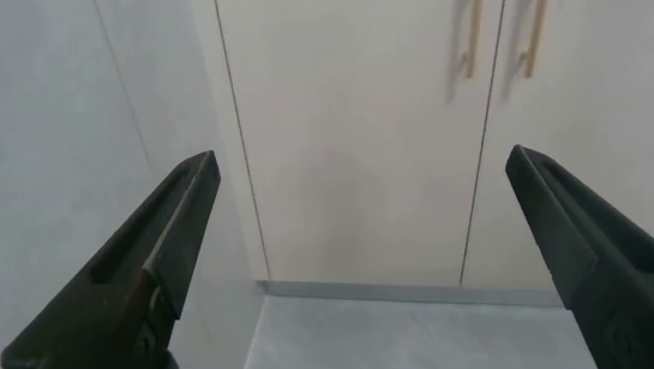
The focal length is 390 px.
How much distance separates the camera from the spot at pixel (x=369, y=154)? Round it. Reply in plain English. Close to 66 centimetres.
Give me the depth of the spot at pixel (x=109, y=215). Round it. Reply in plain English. Somewhere near 41 centimetres.
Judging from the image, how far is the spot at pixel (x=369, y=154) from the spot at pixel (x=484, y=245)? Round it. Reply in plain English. That's roughly 30 centimetres.
